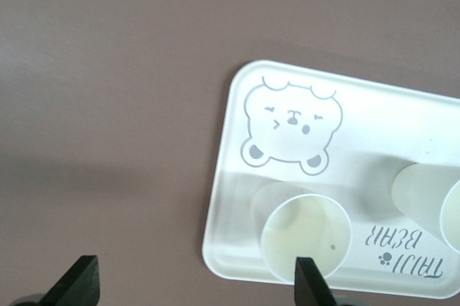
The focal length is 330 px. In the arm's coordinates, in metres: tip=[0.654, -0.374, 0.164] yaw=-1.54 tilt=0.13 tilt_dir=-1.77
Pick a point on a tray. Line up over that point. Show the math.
Tray: pixel (228, 188)
Spot straight below the gripper: (186, 191)
Error right in the picture ≈ 0.042 m
Error up in the picture ≈ 0.002 m
Picture right, in the arm's axes = (cos(yaw), sin(yaw)) = (cos(-1.54), sin(-1.54)) = (0.031, -1.000)
Picture up, in the arm's axes = (-sin(yaw), cos(yaw)) = (1.000, 0.031)
Move = error right × picture right + error up × picture up = 0.042 × (0.031, -1.000) + 0.002 × (1.000, 0.031) = (0.003, -0.042) m
Goal = tip + move = (0.654, -0.374) + (0.003, -0.042) = (0.657, -0.416) m
Length of the move = √(0.003² + (-0.042)²) = 0.042 m
Lined up to begin with (within 0.02 m)? 0.042 ≥ 0.02, so no
